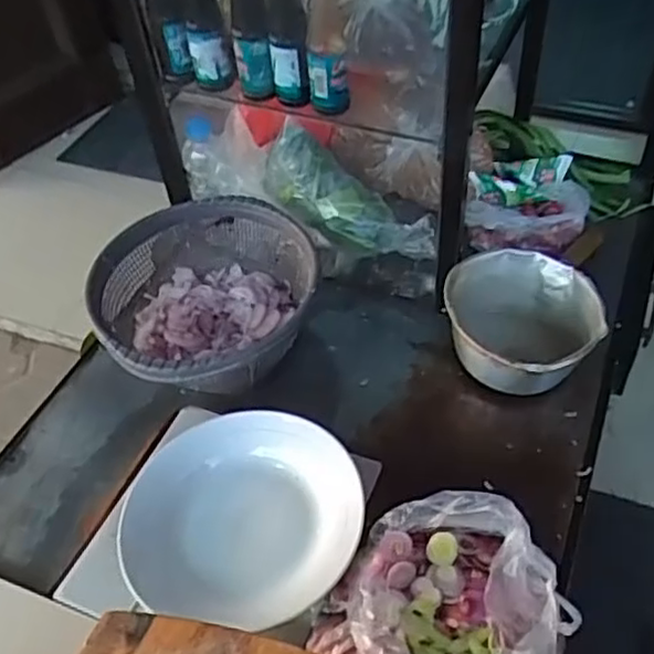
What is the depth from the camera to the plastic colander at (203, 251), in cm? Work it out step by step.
Edges: (84, 291), (315, 291)
Actual size across the line of sight ≈ 26.6 cm
Apparent size = 315 - 84 = 231 px
Focal length ≈ 720 px
Distance = focal length · actual size / apparent size = 720 · 26.6 / 231 = 82.9 cm
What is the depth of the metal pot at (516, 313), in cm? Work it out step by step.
Edges: (444, 310), (605, 310)
Actual size across the line of sight ≈ 18.1 cm
Apparent size = 605 - 444 = 161 px
Distance = focal length · actual size / apparent size = 720 · 18.1 / 161 = 80.9 cm
